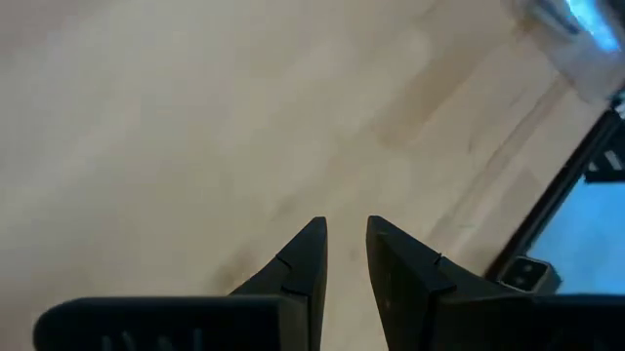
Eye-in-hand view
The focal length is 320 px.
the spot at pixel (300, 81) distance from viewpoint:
326 mm
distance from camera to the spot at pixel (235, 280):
297 mm
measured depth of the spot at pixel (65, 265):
258 mm
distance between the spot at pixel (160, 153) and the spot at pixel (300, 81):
152 mm
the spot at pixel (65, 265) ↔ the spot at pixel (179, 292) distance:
92 mm
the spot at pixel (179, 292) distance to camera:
282 mm
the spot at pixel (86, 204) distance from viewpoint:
265 mm
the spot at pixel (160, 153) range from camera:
284 mm
